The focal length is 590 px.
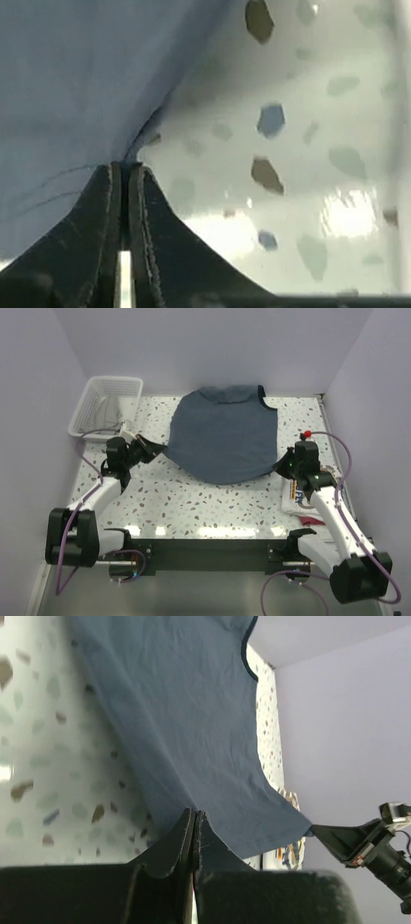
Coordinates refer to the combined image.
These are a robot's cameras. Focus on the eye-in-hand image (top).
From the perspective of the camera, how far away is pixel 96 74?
28.5 cm

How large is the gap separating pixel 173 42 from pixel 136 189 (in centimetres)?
15.8

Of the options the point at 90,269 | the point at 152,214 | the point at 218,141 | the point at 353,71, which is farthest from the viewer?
the point at 218,141

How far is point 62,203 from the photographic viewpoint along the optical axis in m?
0.312

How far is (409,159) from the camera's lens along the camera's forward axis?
232 millimetres

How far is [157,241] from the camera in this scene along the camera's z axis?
95mm

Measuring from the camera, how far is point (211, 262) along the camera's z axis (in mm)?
88

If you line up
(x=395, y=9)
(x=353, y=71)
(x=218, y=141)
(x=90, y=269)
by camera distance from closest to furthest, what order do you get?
(x=90, y=269), (x=395, y=9), (x=353, y=71), (x=218, y=141)

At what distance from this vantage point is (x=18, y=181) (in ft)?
1.051

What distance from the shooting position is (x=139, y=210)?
0.111 meters

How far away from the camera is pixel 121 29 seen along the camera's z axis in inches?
10.84

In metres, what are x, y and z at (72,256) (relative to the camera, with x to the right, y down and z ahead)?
(-0.020, 0.015, 0.088)

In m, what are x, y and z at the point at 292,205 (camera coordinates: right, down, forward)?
(0.038, 0.023, 0.277)

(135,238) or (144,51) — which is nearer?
(135,238)

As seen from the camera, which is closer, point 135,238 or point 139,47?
point 135,238

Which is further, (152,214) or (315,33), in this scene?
(315,33)

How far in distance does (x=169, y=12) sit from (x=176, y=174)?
0.079m

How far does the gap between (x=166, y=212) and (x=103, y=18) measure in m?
0.189

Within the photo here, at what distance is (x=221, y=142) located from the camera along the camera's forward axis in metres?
0.281

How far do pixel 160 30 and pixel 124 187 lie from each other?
0.156 meters

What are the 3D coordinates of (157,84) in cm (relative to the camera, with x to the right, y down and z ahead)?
(-2.3, -3.3, 28.0)

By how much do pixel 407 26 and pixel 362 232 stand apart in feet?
0.309

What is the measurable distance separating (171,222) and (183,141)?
183mm
